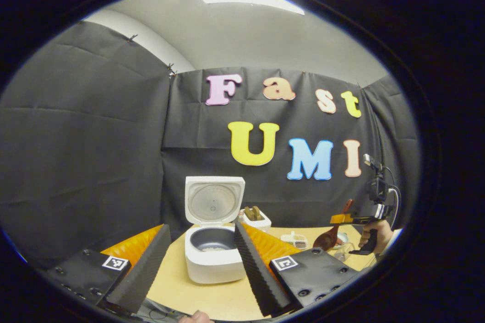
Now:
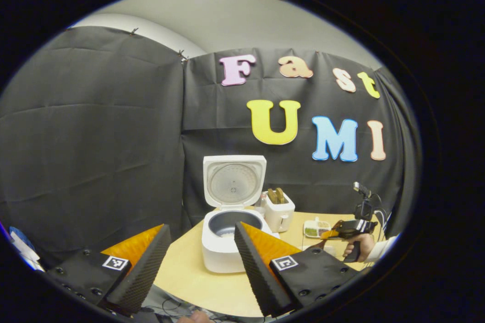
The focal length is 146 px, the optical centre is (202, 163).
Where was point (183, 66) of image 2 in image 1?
[170, 81]
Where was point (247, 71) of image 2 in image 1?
[231, 92]
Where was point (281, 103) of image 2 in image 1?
[261, 126]
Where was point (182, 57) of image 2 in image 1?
[171, 72]
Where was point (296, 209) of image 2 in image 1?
[272, 225]
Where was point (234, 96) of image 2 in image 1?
[216, 116]
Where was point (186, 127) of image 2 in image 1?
[167, 145]
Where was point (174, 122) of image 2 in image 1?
[156, 139]
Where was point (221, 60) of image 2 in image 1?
[208, 78]
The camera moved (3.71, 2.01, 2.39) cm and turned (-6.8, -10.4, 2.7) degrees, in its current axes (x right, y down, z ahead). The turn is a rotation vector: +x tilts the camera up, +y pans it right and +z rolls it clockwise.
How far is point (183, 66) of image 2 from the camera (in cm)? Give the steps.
In image 1: (170, 81)
Lens distortion: too large to triangulate
Depth by eye ≈ 115.8 cm
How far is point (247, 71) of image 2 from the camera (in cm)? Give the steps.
In image 1: (231, 92)
Lens distortion: too large to triangulate
Depth by eye ≈ 88.2 cm
